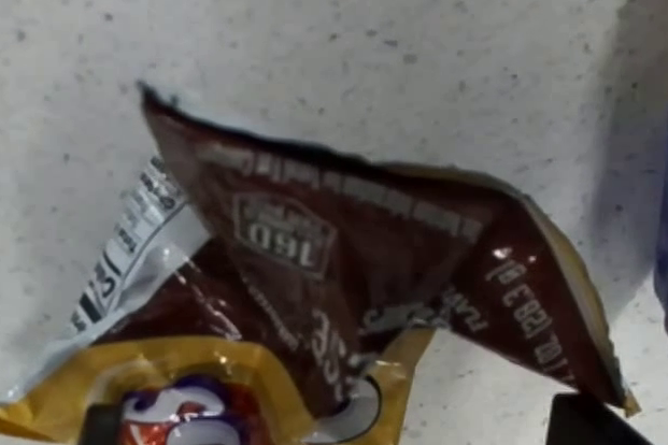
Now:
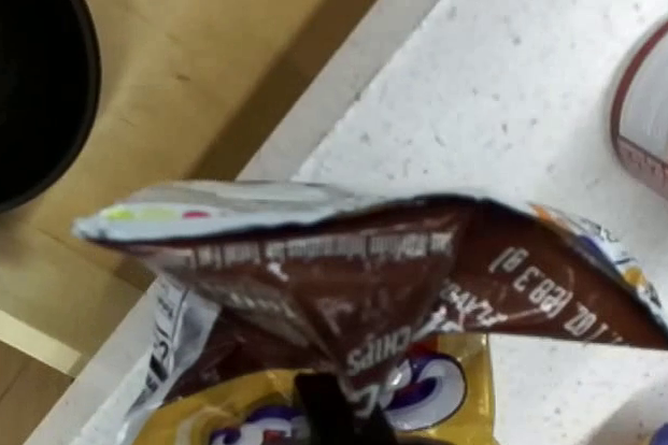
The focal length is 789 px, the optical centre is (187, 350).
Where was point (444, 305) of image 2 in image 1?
moved
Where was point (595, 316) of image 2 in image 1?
moved
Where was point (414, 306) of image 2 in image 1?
moved
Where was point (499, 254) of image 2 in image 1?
moved
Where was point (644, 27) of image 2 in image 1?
out of view
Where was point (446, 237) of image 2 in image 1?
moved
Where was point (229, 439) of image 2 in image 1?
moved
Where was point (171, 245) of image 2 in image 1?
moved
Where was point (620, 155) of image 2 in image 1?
out of view
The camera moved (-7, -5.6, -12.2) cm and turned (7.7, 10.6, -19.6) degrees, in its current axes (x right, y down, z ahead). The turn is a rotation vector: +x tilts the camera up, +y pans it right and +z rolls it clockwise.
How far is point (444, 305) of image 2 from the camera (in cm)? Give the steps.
Same point in image 1: it moved, so can't triangulate
Depth by eye ≈ 14.4 cm
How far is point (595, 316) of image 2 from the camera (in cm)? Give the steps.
Same point in image 1: it moved, so can't triangulate
Depth by eye ≈ 14.6 cm
